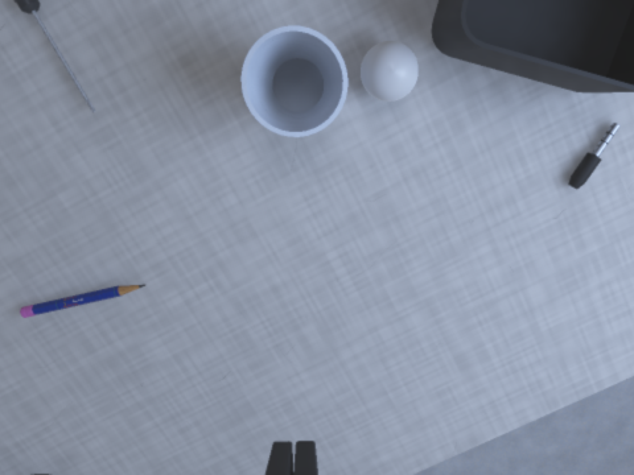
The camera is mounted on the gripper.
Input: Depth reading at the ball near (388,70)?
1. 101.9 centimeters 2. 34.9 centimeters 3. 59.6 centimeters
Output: 2
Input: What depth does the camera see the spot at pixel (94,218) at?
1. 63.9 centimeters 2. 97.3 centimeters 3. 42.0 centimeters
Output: 3
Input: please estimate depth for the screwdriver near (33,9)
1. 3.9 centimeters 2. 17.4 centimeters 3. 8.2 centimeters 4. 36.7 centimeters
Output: 4
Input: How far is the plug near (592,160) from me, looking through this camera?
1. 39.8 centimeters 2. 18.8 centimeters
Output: 1
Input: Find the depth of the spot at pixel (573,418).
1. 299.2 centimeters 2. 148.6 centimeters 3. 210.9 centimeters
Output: 2
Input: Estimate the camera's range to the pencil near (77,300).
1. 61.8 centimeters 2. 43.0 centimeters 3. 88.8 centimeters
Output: 2
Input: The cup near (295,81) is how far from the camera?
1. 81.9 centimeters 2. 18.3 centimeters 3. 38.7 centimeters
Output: 3
